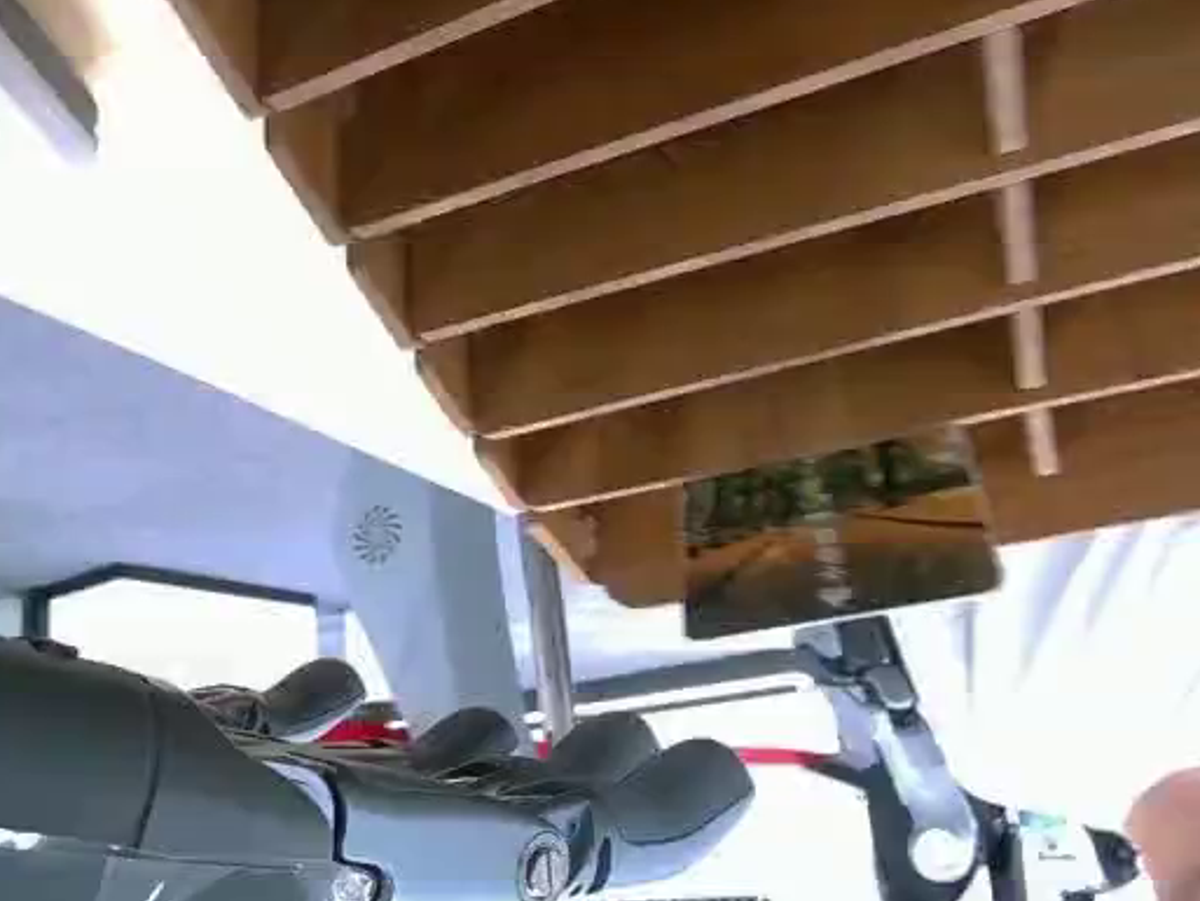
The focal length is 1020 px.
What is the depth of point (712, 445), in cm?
20.5
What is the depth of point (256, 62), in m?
0.153
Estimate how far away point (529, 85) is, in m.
0.162
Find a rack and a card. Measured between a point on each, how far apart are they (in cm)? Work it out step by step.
Rack: at (887, 258), depth ≈ 17.6 cm
Card: at (840, 525), depth ≈ 18.7 cm
Difference in the image plane ≈ 4.7 cm
Depth difference = 18.7 - 17.6 = 1.1 cm
Distance = √(difference in the image plane² + depth difference²) = √(4.7² + 1.1²) = 4.8 cm
